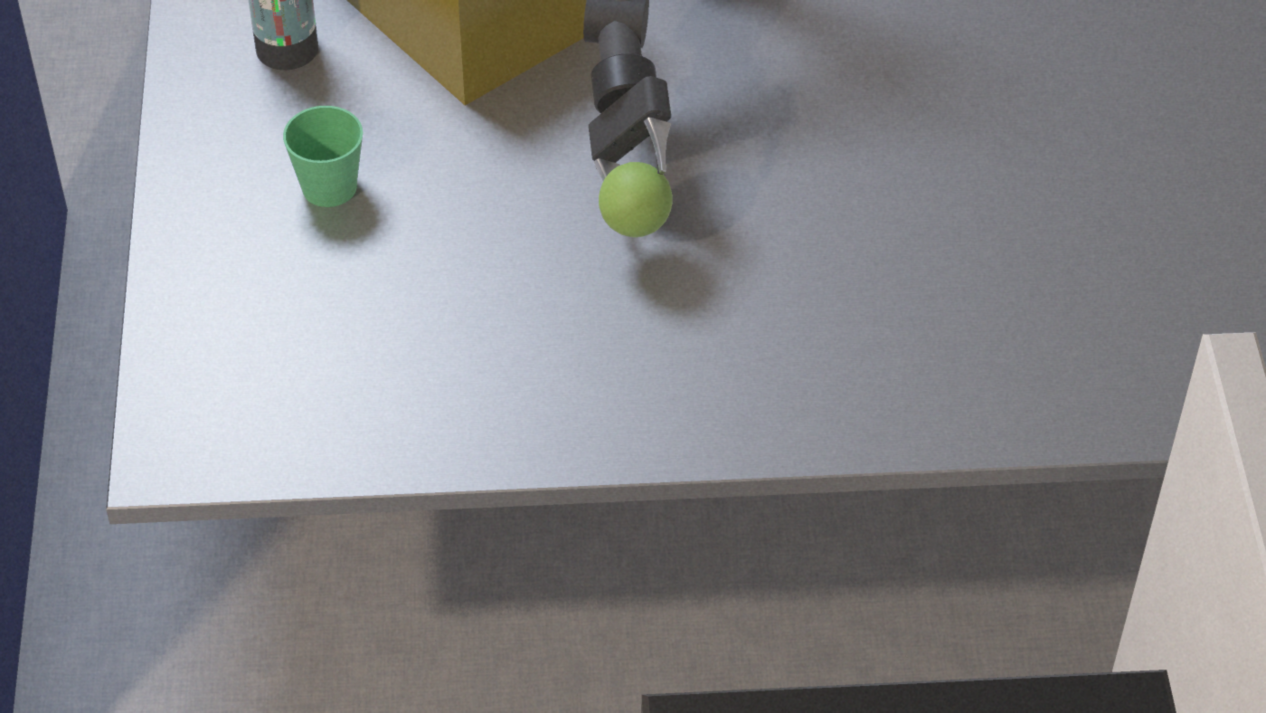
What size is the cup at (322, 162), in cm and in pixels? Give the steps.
Actual span ≈ 11.4 cm
Opposite edges: (322, 106), (322, 205)
Apparent span = 205 − 106 = 99 px
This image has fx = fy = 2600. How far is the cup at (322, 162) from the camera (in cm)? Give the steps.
Depth = focal length × actual span / apparent span = 2600 × 11.4 / 99 = 299.4 cm
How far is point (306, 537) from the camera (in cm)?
344.9
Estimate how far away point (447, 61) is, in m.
3.067
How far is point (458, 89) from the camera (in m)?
3.081
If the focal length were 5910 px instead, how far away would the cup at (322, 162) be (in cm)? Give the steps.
Depth = focal length × actual span / apparent span = 5910 × 11.4 / 99 = 680.5 cm
